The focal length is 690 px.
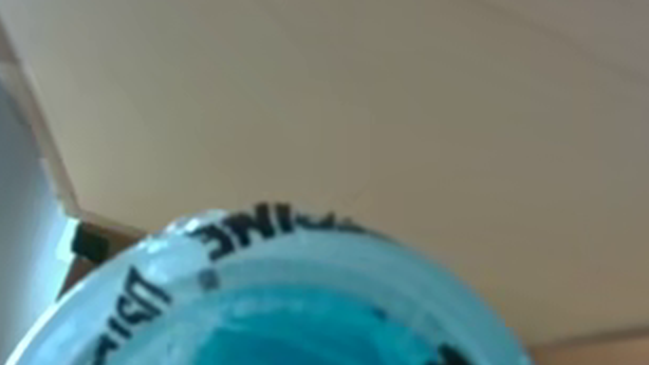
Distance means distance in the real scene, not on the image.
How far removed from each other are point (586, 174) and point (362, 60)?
194 mm

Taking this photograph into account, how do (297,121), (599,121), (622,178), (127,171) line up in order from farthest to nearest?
1. (127,171)
2. (297,121)
3. (622,178)
4. (599,121)

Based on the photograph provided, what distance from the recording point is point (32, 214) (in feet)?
9.812

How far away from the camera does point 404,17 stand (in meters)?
0.428

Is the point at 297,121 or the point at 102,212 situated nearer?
the point at 297,121

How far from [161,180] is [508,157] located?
20.19 inches

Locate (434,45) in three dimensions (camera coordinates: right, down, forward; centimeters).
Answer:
(6.9, -8.6, 44.3)

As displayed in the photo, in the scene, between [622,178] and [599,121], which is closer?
[599,121]

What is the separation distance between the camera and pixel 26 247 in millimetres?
2963

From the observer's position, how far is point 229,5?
48.3cm

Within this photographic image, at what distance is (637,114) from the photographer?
438mm

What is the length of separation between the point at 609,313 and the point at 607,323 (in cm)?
4.1

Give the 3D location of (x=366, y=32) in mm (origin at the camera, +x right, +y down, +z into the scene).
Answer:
(27, -97, 456)

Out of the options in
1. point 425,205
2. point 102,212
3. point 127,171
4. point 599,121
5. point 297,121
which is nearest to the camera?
point 599,121

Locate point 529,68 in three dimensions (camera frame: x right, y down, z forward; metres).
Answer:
(0.125, -0.069, 0.431)

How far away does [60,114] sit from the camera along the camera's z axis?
81.2 centimetres

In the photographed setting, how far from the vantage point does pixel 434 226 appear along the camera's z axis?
0.735 metres

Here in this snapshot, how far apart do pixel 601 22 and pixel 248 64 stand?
27.1 cm

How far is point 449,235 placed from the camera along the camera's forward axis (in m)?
0.747

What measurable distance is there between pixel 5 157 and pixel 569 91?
2.952 meters

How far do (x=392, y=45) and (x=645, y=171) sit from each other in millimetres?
206

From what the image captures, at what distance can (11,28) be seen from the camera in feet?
2.133
